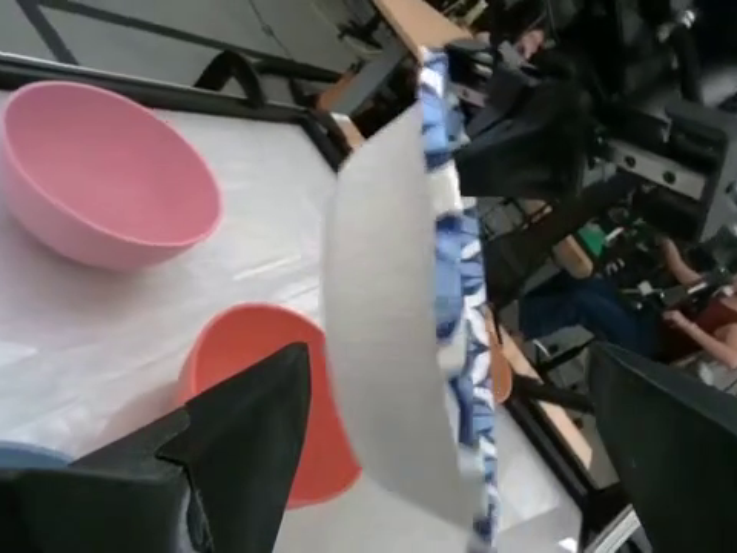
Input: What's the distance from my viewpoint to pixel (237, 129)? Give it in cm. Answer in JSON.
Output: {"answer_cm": 74.8}
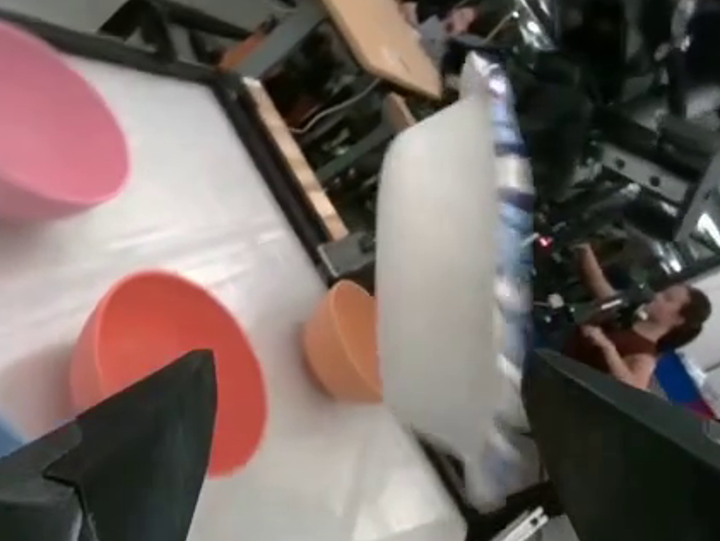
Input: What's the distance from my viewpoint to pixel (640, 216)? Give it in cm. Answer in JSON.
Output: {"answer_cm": 31.4}
